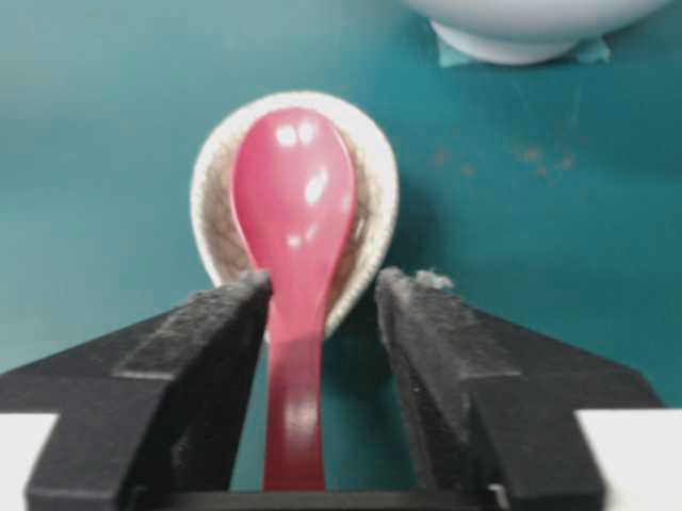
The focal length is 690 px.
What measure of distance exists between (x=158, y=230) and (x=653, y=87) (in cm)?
19.5

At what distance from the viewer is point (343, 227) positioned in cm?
20.6

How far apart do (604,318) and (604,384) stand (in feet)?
0.448

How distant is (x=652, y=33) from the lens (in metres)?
0.284

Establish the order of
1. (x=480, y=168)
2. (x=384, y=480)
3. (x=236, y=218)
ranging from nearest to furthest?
1. (x=384, y=480)
2. (x=236, y=218)
3. (x=480, y=168)

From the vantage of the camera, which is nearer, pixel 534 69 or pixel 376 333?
pixel 376 333

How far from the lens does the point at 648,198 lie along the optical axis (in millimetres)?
239

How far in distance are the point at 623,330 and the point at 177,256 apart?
14.5 cm

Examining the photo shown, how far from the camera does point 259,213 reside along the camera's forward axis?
0.216 m

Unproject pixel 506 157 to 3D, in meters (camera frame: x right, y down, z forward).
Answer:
(0.062, -0.039, 0.251)

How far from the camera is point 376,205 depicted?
21.3cm

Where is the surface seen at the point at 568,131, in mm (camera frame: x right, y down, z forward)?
(86, -50, 257)

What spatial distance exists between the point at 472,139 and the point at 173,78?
122mm

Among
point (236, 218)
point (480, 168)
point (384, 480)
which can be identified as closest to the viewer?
point (384, 480)

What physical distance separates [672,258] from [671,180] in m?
0.033

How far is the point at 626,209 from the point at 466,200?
54mm

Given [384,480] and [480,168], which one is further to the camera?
[480,168]

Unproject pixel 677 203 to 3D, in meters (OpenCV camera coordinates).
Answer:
(0.117, -0.021, 0.237)

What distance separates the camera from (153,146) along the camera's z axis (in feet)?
0.854

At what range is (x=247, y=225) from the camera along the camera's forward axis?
215 mm

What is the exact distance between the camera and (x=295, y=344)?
0.604 feet

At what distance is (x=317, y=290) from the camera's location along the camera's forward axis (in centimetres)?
19.3
